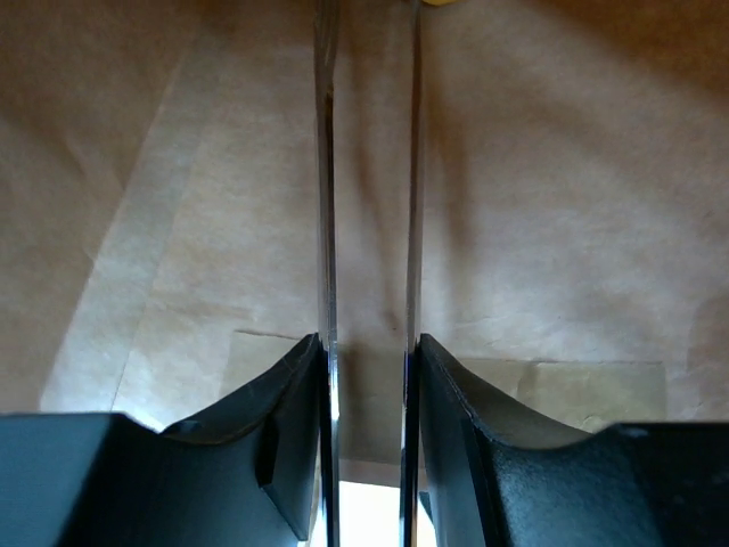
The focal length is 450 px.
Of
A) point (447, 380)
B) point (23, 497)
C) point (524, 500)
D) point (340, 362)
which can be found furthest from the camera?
point (340, 362)

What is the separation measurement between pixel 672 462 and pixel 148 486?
0.129 ft

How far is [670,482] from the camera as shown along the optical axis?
3.2 centimetres

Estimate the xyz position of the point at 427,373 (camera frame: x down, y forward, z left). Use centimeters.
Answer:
(2.4, 11.7, -1.4)

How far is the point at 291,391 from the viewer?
0.316 feet

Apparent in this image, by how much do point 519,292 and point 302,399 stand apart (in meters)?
0.095

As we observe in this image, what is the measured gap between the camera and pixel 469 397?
0.095 metres

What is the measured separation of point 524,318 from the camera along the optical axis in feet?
0.516

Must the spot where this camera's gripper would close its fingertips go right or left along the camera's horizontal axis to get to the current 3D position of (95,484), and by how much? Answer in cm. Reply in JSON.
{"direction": "left", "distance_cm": 1.8}

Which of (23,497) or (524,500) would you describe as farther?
(524,500)

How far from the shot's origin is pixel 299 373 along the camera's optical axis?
109 mm

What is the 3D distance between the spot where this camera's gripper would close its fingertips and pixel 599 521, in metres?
0.115

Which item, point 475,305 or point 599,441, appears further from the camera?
point 475,305

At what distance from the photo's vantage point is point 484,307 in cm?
15.8

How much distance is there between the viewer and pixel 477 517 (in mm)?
62

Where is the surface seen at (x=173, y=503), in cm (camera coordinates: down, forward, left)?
(1.9, 3.8, 1.7)

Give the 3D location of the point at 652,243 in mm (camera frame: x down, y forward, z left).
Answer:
(-13, 156, -98)

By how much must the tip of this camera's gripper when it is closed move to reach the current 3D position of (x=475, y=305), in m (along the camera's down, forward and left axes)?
(-0.009, 0.008, -0.037)

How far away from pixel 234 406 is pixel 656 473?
0.244 feet

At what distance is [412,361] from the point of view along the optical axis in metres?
0.147

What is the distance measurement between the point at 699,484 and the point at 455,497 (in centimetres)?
5.3

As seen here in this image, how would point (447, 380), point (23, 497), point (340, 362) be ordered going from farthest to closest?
point (340, 362) → point (447, 380) → point (23, 497)

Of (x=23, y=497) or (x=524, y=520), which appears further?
(x=524, y=520)

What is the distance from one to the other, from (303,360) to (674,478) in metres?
0.096

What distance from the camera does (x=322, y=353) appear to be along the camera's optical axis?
13.8cm
